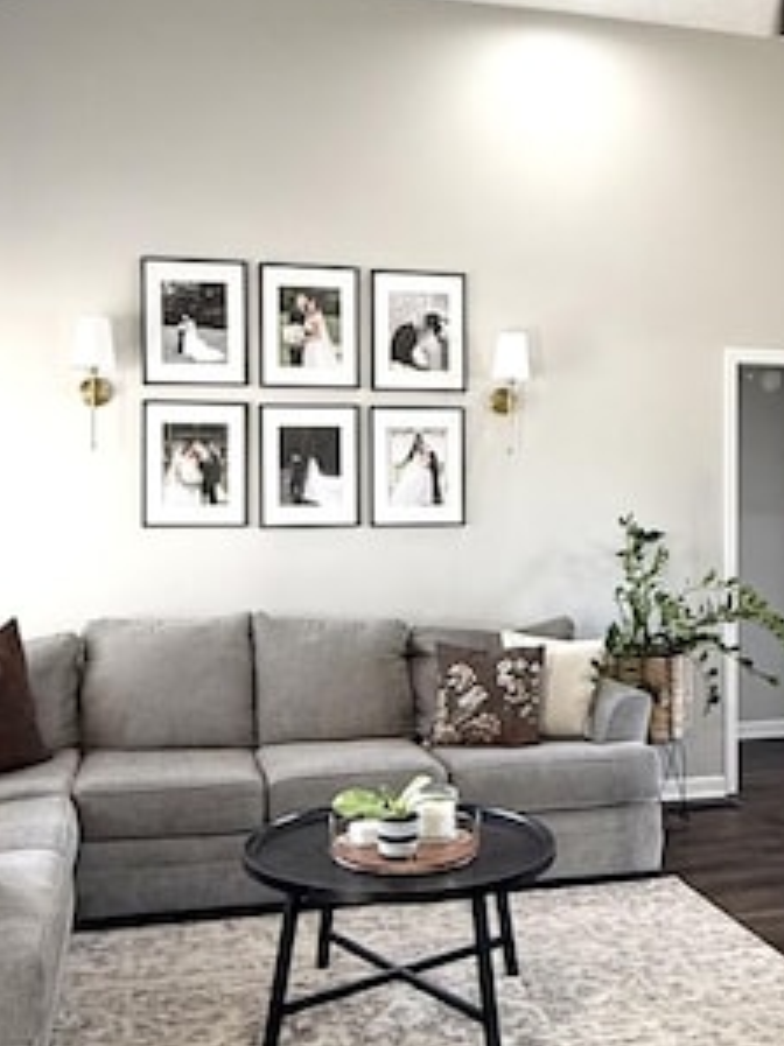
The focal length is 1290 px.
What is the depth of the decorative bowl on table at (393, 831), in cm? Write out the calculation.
Opposite edges: (328, 824), (475, 824)
True size: about 38.1 cm
Apparent size = 475 - 328 = 147 px
Depth = focal length * true size / apparent size = 1290 * 38.1 / 147 = 334.3 cm
